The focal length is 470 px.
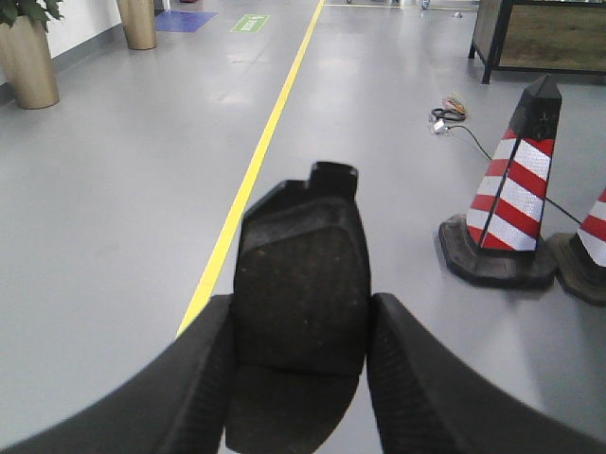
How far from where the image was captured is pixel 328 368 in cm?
12.1

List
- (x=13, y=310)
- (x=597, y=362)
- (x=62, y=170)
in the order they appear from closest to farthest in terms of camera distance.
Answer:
1. (x=597, y=362)
2. (x=13, y=310)
3. (x=62, y=170)

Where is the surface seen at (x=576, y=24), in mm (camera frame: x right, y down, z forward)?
(1729, -1196, 2971)

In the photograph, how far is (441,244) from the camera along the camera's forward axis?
1748 mm

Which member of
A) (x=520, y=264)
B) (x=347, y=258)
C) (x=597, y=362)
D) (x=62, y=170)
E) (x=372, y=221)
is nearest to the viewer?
(x=347, y=258)

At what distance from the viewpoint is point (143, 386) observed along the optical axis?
0.270ft

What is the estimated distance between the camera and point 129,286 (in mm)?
1567

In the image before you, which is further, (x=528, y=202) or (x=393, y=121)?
(x=393, y=121)

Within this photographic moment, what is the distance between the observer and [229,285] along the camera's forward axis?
156.5 cm

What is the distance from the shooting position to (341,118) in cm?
275.9

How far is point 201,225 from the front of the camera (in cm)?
185.5

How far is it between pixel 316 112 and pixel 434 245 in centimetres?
135.3

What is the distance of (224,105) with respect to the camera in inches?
114.12

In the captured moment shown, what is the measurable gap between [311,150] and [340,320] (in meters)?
2.32

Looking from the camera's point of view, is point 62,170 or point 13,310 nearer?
point 13,310

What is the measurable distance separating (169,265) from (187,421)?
5.416ft

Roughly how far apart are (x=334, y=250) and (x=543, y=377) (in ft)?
4.68

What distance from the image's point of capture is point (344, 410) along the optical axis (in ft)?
0.41

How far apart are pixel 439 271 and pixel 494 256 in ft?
0.62

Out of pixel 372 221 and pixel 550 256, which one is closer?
pixel 550 256

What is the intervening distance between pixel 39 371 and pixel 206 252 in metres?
0.63

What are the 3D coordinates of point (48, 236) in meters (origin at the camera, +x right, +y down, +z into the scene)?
(-0.962, 0.092, 1.793)

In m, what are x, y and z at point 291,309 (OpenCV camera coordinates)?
(-0.003, 0.025, 0.118)
